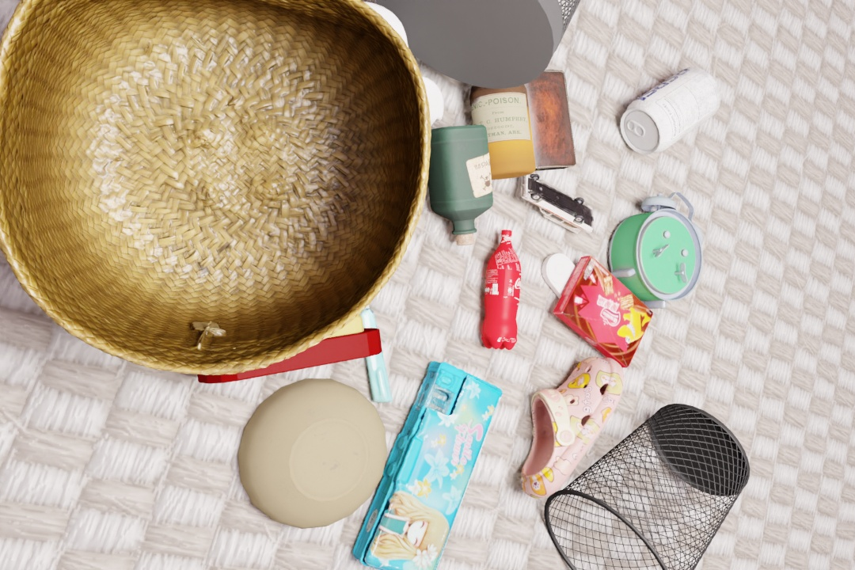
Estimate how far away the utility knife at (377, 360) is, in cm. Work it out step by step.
Opposite edges: (366, 307), (382, 403)
Real size parallel to the image plane ≈ 10.5 cm
Size in the image = √((382 - 366)² + (403 - 307)²) = 97 px
Focal length ≈ 730 px
Distance = focal length · real size / size in the image = 730 · 10.5 / 97 = 79.0 cm
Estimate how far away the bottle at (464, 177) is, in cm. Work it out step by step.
Opposite edges: (454, 126), (465, 244)
Real size parallel to the image plane ≈ 13.3 cm
Size in the image = √((465 - 454)² + (244 - 126)²) = 119 px
Distance = focal length · real size / size in the image = 730 · 13.3 / 119 = 81.6 cm
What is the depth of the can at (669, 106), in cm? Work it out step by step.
Opposite edges: (625, 142), (714, 78)
Real size parallel to the image plane ≈ 15.0 cm
Size in the image = √((714 - 625)² + (142 - 78)²) = 110 px
Distance = focal length · real size / size in the image = 730 · 15.0 / 110 = 99.5 cm
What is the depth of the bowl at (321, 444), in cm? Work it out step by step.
Opposite edges: (237, 453), (387, 453)
Real size parallel to the image plane ≈ 15.1 cm
Size in the image = 387 - 237 = 150 px
Distance = focal length · real size / size in the image = 730 · 15.1 / 150 = 73.5 cm
